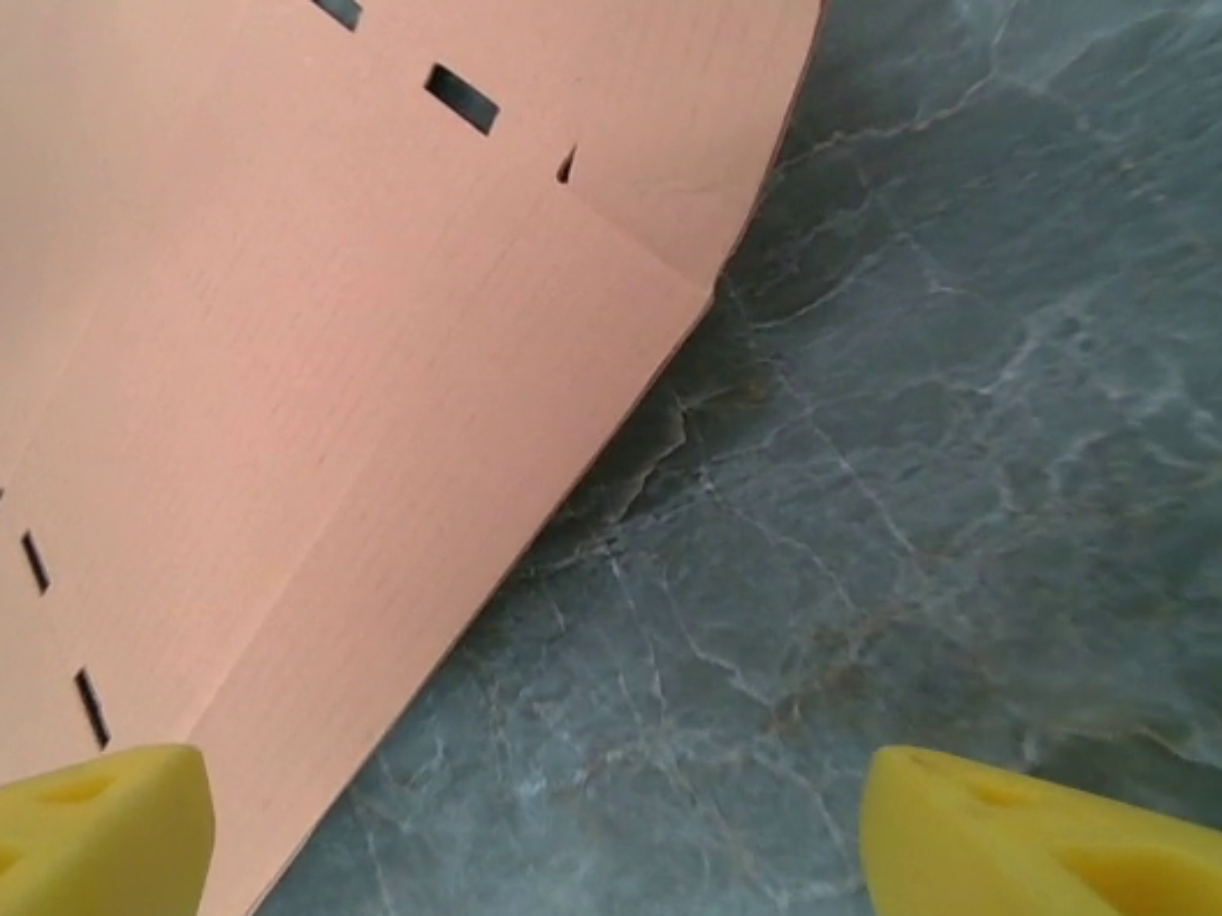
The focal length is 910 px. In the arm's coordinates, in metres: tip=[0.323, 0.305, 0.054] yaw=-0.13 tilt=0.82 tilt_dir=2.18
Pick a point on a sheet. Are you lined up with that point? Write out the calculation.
Sheet: pixel (295, 316)
Spot straight below the gripper: (699, 729)
Gap right in the image ≈ -0.081 m
Gap up in the image ≈ 0.069 m
Image right, in the arm's axes = (cos(yaw), sin(yaw)) = (cos(-0.13), sin(-0.13)) = (0.992, -0.130)
Image up, in the arm's axes = (-sin(yaw), cos(yaw)) = (0.130, 0.992)
Move = gap right × image right + gap up × image up = -0.081 × (0.992, -0.130) + 0.069 × (0.130, 0.992) = (-0.071, 0.079) m
Goal = tip + move = (0.323, 0.305) + (-0.071, 0.079) = (0.252, 0.384) m
Length of the move = √((-0.071)² + 0.079²) = 0.106 m
Lined up (within 0.02 m)? 0.106 ≥ 0.02, so no
